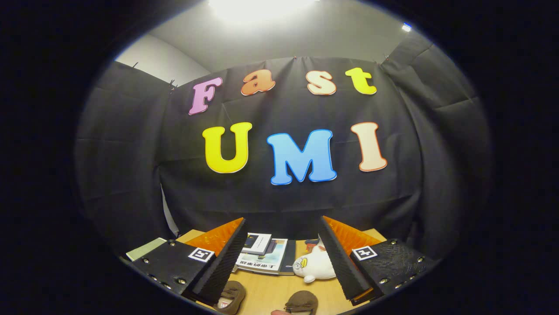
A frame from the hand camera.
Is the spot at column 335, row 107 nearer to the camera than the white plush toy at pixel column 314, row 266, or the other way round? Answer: The white plush toy at pixel column 314, row 266.
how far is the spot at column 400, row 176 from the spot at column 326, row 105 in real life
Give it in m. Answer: About 0.661 metres.
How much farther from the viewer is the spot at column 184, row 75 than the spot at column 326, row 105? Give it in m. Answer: About 0.363 metres.
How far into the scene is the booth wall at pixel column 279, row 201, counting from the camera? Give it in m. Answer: About 0.739 metres.
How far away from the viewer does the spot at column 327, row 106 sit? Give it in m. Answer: About 0.757 metres.
